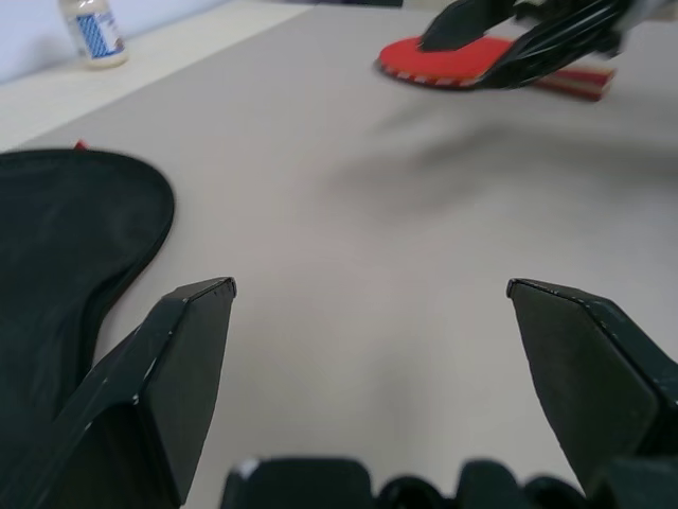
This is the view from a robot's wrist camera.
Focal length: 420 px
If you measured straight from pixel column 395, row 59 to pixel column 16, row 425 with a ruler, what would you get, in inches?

About 19 in.

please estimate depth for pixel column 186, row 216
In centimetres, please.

The camera is 31 cm from pixel column 186, row 216.

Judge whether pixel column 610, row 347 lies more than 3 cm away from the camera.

yep

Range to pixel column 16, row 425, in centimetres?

About 18 cm from the camera.

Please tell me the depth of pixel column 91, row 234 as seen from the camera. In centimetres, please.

The camera is 28 cm from pixel column 91, row 234.

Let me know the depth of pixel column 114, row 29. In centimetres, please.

That's 60 cm.

